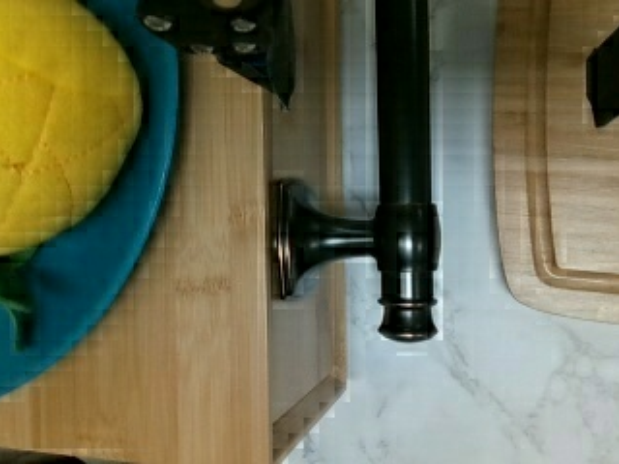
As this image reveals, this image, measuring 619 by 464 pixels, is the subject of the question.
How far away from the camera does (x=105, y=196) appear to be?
0.225 meters

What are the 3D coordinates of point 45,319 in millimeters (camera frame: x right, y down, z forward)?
(-99, 33, 227)

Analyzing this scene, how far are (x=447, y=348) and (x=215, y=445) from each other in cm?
15.2

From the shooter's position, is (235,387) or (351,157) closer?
(235,387)

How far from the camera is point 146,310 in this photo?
230 millimetres

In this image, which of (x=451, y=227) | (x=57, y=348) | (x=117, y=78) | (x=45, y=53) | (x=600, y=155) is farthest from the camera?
(x=451, y=227)

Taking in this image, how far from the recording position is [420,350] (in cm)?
33.2

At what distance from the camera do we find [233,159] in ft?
0.715

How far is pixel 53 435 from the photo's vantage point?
24.5cm

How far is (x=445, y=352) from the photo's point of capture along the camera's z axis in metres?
0.328

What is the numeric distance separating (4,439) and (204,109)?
162 millimetres

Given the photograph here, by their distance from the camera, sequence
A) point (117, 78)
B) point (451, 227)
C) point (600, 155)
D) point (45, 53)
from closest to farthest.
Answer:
point (45, 53) → point (117, 78) → point (600, 155) → point (451, 227)

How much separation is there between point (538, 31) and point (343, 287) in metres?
0.167

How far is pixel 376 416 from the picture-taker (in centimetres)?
34.0

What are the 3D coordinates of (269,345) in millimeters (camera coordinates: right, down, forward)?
(-15, 42, 222)

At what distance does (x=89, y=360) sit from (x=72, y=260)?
41 mm

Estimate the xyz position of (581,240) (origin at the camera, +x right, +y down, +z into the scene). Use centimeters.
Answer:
(13.3, 0.4, 29.1)

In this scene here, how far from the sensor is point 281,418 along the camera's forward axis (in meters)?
0.243

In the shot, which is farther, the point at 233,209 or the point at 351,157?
the point at 351,157

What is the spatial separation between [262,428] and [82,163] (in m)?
0.112

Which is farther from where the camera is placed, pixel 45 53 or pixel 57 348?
pixel 57 348

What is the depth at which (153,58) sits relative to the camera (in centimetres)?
20.6

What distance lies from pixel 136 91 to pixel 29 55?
0.039 m
